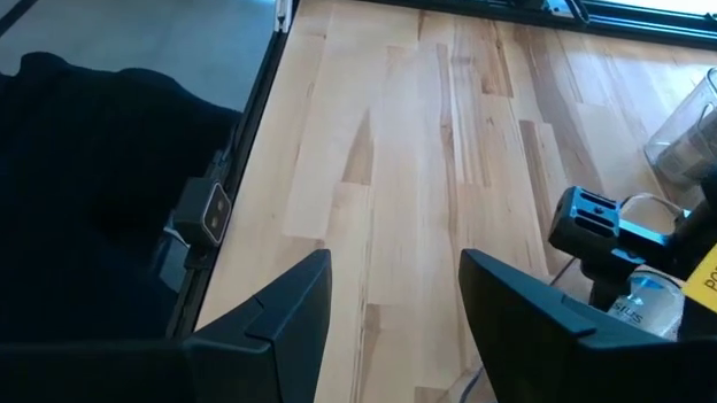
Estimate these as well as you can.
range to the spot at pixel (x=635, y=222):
40 cm
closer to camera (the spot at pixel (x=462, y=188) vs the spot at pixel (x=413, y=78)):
The spot at pixel (x=462, y=188)
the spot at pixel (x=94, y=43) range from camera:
170 cm
